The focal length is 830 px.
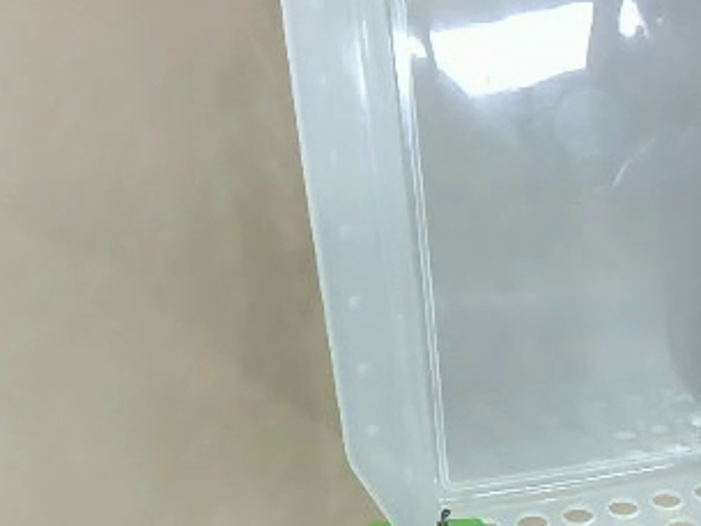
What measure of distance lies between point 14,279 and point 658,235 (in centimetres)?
15.0

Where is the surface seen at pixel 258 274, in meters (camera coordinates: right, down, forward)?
(-0.021, 0.002, 0.186)

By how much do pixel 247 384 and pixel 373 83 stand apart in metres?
0.103

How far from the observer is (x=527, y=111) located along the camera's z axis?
0.578ft

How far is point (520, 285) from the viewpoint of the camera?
0.618 feet

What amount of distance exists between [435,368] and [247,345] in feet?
0.144

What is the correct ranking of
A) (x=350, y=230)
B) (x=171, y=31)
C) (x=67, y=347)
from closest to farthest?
(x=350, y=230) → (x=171, y=31) → (x=67, y=347)

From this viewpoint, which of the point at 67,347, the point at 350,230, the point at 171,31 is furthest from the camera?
the point at 67,347

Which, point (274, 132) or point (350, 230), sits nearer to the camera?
point (350, 230)

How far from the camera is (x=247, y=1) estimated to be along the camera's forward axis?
16.8 cm

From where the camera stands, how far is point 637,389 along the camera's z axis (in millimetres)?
198

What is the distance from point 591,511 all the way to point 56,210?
0.476 feet

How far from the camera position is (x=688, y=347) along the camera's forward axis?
0.641 ft

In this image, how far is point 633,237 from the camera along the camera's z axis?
0.611ft

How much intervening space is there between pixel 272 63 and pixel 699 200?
0.102 metres

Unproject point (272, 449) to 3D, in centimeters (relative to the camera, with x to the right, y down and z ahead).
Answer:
(-1.9, 4.5, 19.8)

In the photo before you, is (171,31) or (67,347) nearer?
(171,31)

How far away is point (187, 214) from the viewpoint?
0.181 m

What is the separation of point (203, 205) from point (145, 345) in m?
0.036

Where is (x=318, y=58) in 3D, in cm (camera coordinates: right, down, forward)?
(-0.4, -2.7, 10.8)

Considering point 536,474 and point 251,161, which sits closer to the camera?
point 251,161

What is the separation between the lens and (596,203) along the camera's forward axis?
0.601 ft

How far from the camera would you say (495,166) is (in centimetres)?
18.0
